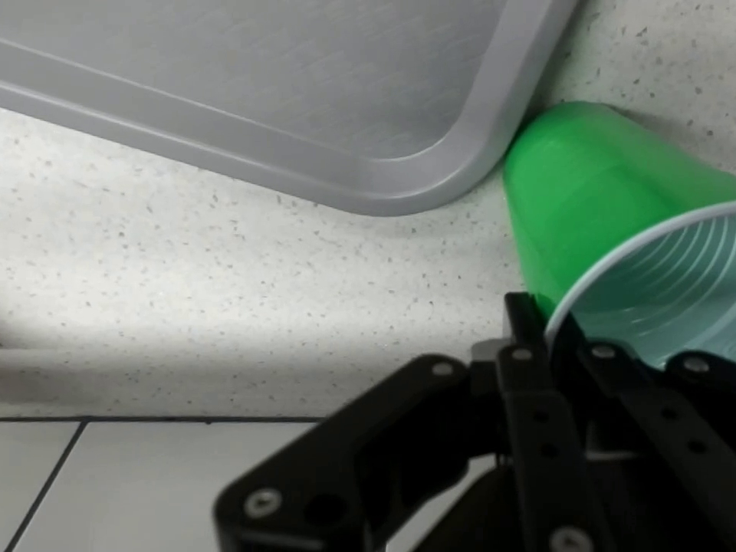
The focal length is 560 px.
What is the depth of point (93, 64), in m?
0.224
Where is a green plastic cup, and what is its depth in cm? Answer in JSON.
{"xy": [690, 265], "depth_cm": 19.6}
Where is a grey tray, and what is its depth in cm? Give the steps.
Pixel: (343, 100)
Edge pixels: (5, 107), (524, 107)
Apparent size = 524 - 5 = 519 px
Actual size ~ 20.4 cm
Depth = focal length * actual size / apparent size = 560 * 20.4 / 519 = 22.0 cm
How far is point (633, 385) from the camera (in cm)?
11.1
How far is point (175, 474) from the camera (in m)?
0.340
